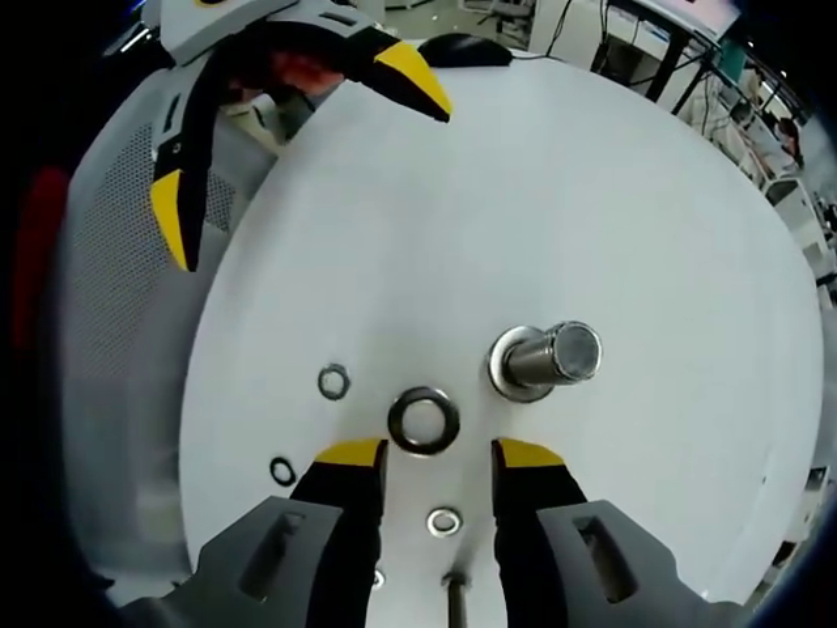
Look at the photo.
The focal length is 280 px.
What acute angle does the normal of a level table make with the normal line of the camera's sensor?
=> 15 degrees.
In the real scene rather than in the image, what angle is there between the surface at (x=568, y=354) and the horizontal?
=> 5 degrees.
